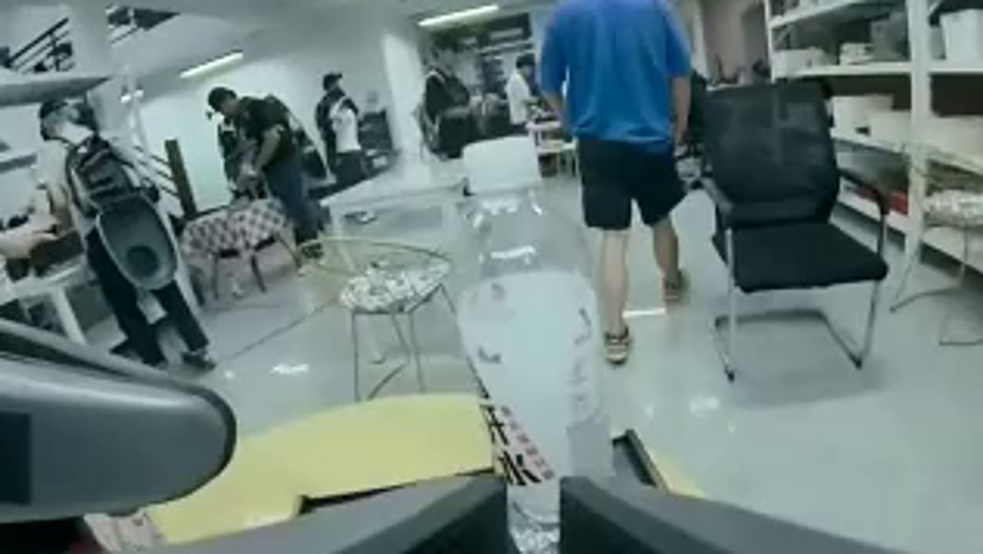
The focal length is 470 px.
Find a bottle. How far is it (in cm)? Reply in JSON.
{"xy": [527, 312], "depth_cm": 18.4}
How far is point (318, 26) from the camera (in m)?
4.580
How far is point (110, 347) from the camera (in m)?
2.275
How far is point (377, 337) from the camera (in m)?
2.192
